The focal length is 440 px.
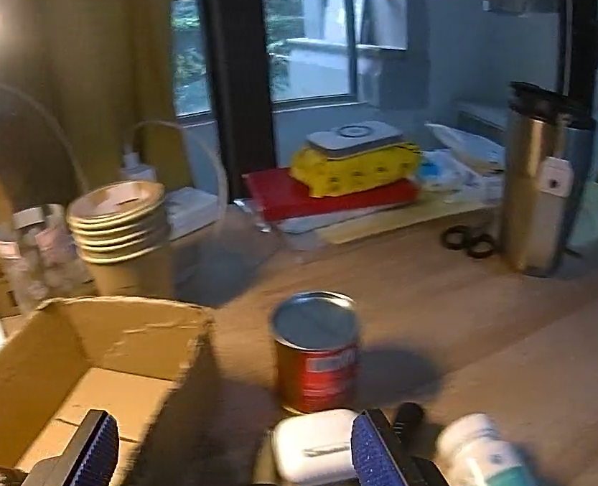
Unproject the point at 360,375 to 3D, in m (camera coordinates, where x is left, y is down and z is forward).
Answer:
(-0.045, 0.091, 0.297)

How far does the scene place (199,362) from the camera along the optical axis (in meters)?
0.230

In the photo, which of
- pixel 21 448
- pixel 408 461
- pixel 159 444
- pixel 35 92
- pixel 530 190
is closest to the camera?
pixel 408 461

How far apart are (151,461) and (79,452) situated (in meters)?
0.112

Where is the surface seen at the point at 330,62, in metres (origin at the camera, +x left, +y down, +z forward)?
(-0.204, -1.035, 2.386)

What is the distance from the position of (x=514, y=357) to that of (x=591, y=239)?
8.53 inches

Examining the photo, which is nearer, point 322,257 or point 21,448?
point 21,448

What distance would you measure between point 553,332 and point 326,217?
0.851 feet

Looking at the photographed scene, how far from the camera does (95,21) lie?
1.286ft

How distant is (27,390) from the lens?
23.8cm

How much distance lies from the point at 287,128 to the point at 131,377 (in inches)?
79.48

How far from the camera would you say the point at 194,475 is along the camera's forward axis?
227 mm

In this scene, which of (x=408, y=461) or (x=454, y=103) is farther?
(x=454, y=103)

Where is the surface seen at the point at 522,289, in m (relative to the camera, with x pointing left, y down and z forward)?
(-0.210, 0.037, 0.374)

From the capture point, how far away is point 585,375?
278mm

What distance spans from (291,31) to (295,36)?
0.136 ft

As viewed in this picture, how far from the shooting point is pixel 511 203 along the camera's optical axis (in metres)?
0.378

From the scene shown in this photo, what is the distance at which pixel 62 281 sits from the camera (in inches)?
12.44

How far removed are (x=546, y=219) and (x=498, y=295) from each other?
0.267 feet

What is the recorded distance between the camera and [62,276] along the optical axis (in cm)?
31.6

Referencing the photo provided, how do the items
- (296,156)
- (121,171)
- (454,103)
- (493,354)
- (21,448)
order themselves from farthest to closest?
(454,103) → (296,156) → (121,171) → (493,354) → (21,448)

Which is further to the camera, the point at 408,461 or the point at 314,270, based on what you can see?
the point at 314,270

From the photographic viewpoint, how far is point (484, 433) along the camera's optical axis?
0.667 ft
